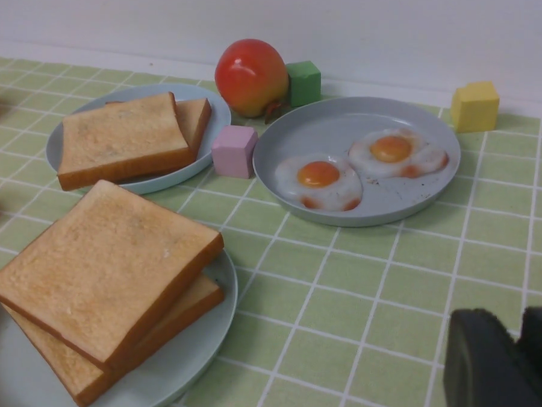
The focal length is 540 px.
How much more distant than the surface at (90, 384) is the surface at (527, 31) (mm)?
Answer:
191
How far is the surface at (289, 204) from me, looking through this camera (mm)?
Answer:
452
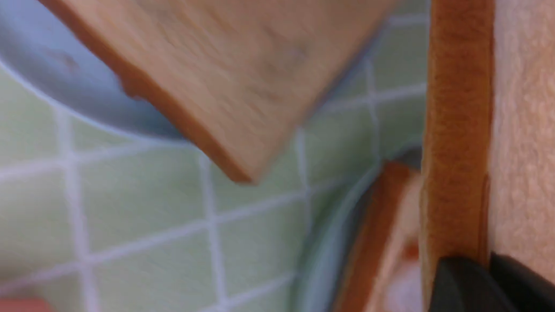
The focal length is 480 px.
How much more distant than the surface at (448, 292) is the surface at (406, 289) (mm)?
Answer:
118
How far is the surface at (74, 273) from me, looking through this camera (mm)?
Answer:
169
